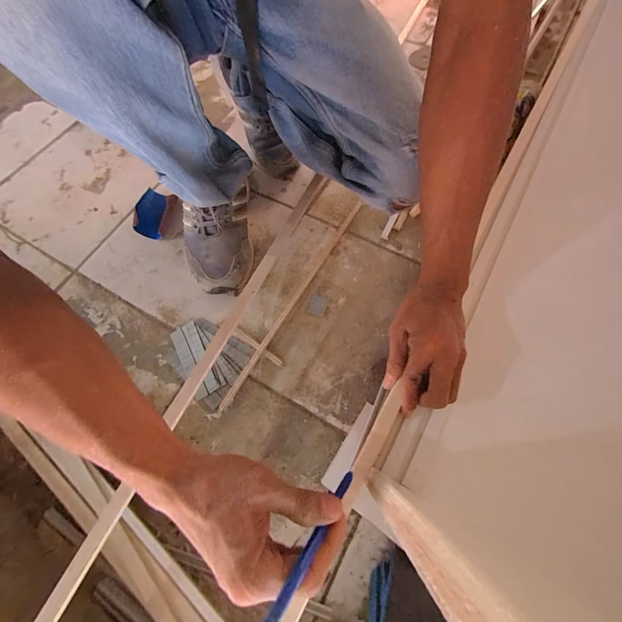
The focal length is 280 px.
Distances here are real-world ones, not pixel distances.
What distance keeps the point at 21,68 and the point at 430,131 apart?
0.30 metres

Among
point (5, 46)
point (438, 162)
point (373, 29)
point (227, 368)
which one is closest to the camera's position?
point (5, 46)

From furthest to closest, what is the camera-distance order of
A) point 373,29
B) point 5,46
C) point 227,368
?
1. point 227,368
2. point 373,29
3. point 5,46

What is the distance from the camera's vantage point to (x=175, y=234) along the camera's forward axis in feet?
1.74

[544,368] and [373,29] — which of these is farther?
[544,368]

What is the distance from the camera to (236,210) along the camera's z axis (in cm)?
46.4

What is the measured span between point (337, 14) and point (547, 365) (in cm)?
67.6

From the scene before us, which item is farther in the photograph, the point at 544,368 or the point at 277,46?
the point at 544,368

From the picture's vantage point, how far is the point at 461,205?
273 millimetres

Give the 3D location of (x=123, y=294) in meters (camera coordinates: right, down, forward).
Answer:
(-0.320, -0.029, 0.495)

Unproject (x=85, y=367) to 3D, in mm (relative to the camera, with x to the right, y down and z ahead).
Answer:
(-176, 44, 228)

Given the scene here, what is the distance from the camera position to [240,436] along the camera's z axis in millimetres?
399

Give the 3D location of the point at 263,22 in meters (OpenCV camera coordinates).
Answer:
(-0.051, -0.309, 0.300)

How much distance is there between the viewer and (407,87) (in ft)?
1.03

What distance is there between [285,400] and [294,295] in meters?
0.17

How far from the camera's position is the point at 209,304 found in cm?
48.0

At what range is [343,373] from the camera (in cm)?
42.5

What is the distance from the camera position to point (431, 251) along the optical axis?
30.0cm

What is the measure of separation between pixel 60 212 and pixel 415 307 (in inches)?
27.31

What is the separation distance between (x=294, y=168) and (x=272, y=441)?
49.7 centimetres

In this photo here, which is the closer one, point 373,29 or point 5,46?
point 5,46

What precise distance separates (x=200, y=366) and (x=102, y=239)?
384 millimetres

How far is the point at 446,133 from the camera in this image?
256 millimetres
